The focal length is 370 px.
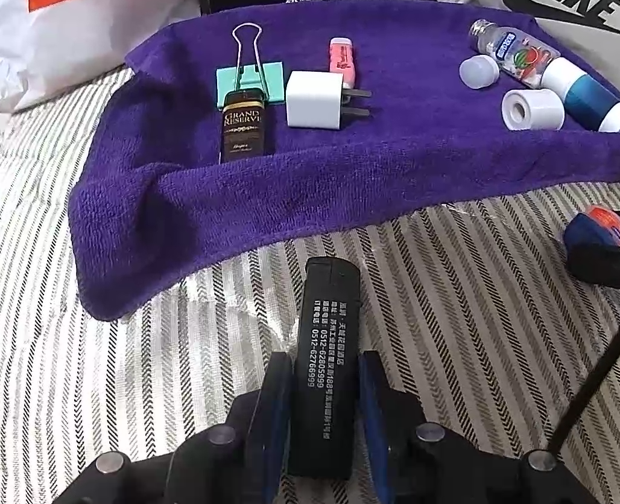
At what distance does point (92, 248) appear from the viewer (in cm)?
11.0

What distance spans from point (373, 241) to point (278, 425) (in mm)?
93

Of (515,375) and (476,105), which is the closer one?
(515,375)

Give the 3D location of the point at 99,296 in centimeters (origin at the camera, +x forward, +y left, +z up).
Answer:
(11.9, 7.7, -1.5)

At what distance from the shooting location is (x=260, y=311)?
0.140 meters

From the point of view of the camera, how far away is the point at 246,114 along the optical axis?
18.5 centimetres

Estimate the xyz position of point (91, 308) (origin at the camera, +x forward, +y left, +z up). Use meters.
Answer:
(0.121, 0.082, -0.020)

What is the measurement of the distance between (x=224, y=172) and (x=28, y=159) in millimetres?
206

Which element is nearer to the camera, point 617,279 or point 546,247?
point 617,279

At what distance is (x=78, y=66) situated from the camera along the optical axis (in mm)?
247

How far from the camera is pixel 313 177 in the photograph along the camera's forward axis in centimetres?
13.8

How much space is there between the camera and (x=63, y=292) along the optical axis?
148mm

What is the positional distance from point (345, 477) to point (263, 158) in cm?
11.3

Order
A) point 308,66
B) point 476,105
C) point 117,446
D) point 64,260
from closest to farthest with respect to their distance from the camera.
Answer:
point 117,446, point 64,260, point 476,105, point 308,66

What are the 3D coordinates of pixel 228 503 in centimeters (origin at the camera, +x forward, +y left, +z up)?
(6.3, 1.8, -5.2)

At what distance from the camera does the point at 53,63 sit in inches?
9.12

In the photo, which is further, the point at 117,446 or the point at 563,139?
the point at 563,139

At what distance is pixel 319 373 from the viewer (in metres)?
0.115

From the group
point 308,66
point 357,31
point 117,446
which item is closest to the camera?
point 117,446

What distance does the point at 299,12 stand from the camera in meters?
0.256

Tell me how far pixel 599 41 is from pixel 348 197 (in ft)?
1.088

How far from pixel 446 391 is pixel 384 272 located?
5.4 centimetres

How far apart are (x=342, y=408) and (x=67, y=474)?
0.360ft
